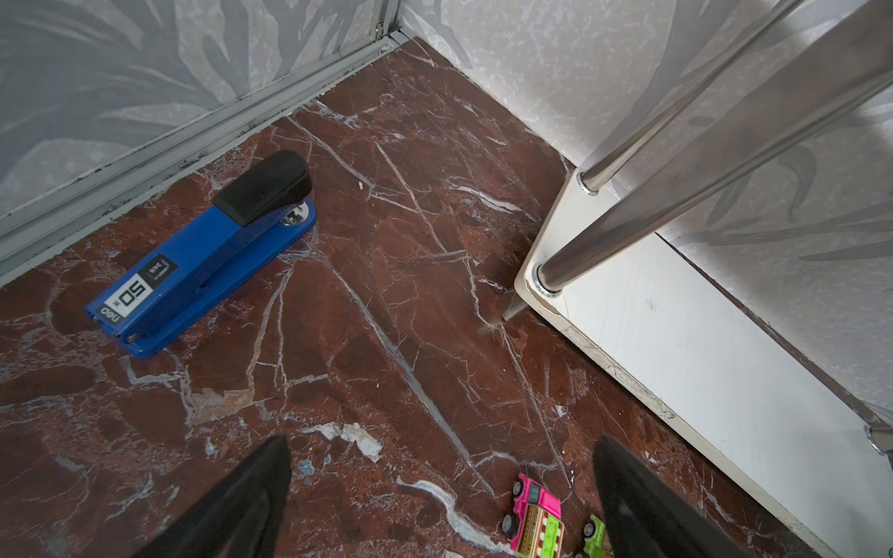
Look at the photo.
1. Which half of the frame is the better place to drop a tool that must not touch the blue stapler, right or left?
Right.
2. Which way should the blue stapler slide to get closer to the centre of the photo, right or left?
Right.
